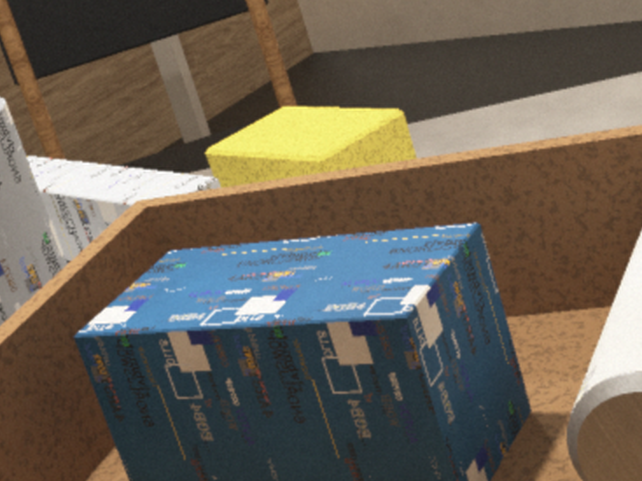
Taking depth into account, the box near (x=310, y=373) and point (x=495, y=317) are 7.4 centimeters apart.
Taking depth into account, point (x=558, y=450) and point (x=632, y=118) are 33.7 centimeters apart.
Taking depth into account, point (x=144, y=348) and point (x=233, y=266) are 4.9 centimeters apart.
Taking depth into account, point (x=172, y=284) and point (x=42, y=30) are 189.1 centimeters apart.
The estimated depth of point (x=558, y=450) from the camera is 52.9 centimeters.
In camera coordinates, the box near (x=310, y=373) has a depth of 50.6 centimeters.
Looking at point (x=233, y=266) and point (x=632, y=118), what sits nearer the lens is point (x=233, y=266).
